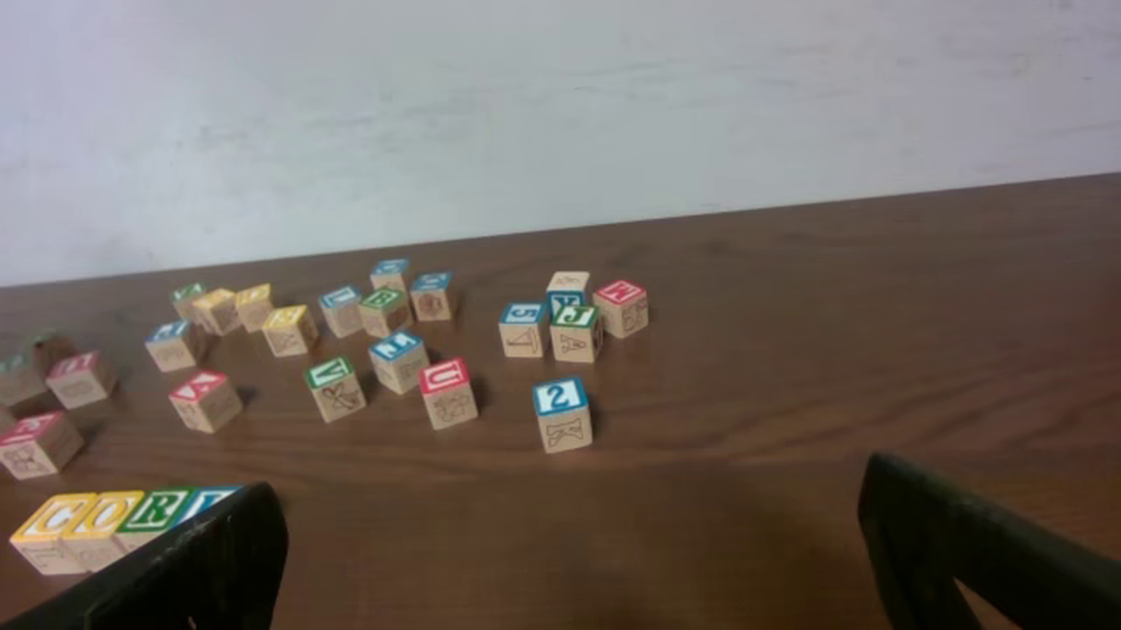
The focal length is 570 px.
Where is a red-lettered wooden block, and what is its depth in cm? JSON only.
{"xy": [83, 377], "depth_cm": 43.8}
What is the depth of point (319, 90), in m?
0.560
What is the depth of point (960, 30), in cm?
49.8
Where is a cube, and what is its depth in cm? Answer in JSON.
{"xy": [398, 356], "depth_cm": 39.3}
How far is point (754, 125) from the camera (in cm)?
55.2
